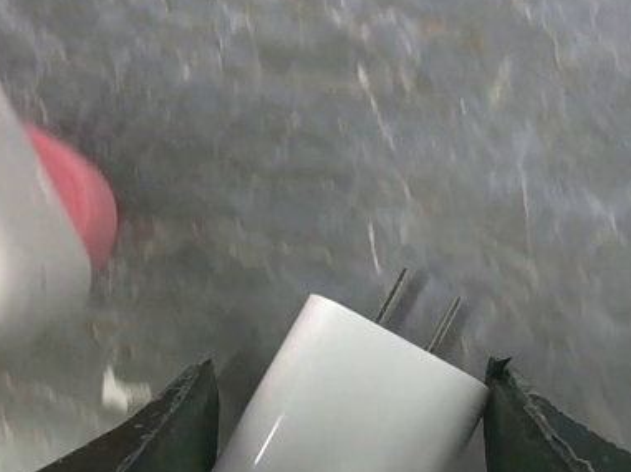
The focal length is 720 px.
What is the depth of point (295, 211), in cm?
16.5
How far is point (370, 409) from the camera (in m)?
0.131
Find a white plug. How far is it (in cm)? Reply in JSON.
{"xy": [356, 424], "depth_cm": 13.0}
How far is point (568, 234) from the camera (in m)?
0.171
